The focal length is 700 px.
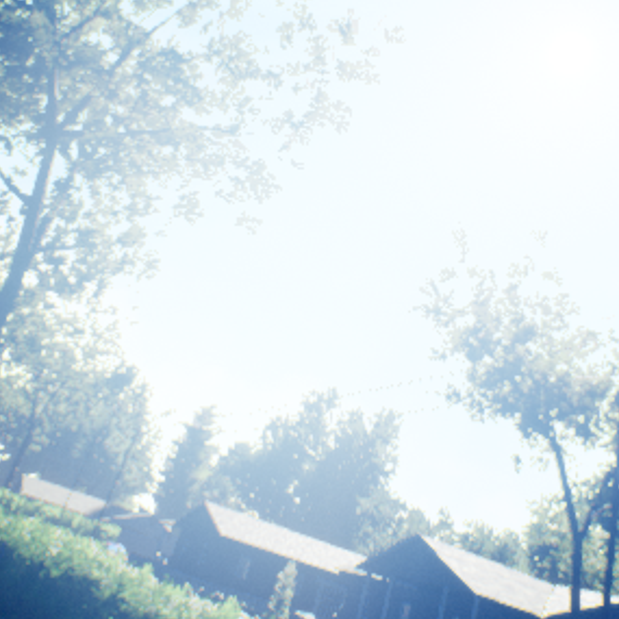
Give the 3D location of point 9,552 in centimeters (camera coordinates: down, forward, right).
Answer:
(624, 2100, -790)

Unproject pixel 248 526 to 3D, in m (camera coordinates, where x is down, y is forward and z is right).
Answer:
(17.57, 63.55, -4.64)

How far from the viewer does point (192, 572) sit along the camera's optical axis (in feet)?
205

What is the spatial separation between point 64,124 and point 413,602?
37.6 m

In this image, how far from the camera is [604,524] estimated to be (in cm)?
5589

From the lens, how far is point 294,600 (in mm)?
62049

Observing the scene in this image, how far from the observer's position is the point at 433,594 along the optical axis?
46.4m

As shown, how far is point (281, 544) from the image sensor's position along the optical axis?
207 feet

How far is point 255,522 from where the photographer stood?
65.6m

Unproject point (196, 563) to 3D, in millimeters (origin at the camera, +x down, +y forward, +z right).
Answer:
(19965, 62452, -8727)

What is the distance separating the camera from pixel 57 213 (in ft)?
84.6

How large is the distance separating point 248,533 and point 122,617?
52.9 m

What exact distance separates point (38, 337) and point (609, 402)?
173 feet

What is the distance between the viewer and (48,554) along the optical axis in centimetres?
1612

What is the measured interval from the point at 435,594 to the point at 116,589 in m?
38.4

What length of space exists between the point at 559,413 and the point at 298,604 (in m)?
36.2

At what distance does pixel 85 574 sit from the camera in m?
13.4
